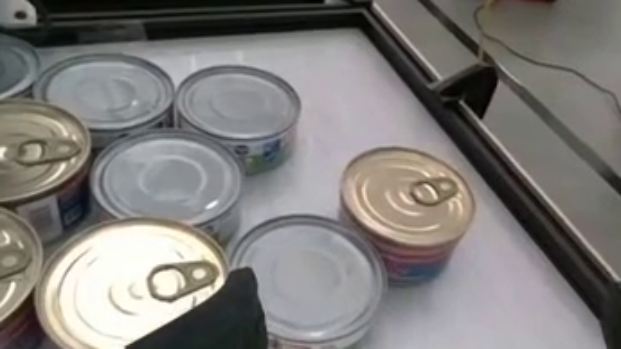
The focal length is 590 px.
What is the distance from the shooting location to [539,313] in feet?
1.15

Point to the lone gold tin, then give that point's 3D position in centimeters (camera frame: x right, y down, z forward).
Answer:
(409,207), at (6.2, 2.1, 35.4)

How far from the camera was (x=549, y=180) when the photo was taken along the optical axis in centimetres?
179.7

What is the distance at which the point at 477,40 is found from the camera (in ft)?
7.88

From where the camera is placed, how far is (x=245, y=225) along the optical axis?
0.38 m

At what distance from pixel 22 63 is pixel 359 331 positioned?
29.7 centimetres

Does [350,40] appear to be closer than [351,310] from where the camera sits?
No

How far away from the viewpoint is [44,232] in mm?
341

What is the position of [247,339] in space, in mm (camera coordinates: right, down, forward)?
(-9, 25, 91)

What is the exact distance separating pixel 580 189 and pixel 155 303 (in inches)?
69.97

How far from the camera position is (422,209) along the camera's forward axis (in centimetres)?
35.5

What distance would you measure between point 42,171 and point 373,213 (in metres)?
0.18

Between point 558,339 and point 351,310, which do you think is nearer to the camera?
point 351,310

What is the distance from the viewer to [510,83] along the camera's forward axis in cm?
219.5

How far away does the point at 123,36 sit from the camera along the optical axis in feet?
1.69

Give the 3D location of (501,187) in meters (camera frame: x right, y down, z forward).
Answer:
(0.145, 0.010, 0.427)

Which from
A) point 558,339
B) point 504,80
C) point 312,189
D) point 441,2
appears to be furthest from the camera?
point 441,2

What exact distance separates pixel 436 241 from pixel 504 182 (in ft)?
0.41
